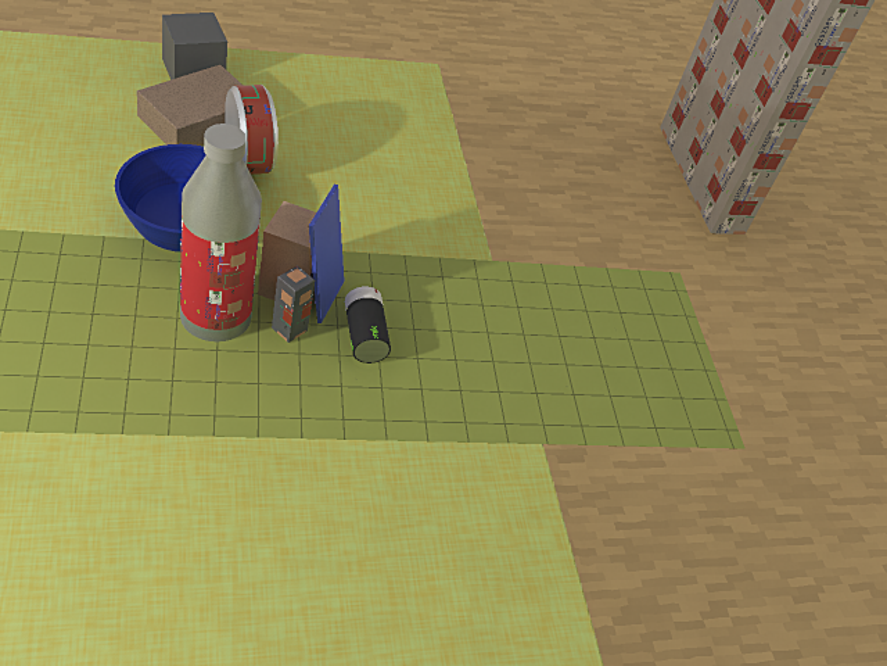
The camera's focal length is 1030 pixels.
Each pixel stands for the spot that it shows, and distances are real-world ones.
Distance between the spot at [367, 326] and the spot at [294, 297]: 7cm
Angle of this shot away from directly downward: 44°
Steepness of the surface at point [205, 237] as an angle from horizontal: 90°
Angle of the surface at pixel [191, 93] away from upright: 90°
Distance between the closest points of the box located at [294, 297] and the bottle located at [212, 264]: 2cm
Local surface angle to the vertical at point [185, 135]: 1°
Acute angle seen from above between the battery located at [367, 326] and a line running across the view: 80°
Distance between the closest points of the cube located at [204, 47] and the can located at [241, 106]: 9cm
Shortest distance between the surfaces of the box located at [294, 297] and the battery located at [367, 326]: 3cm
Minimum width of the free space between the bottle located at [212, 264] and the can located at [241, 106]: 14cm
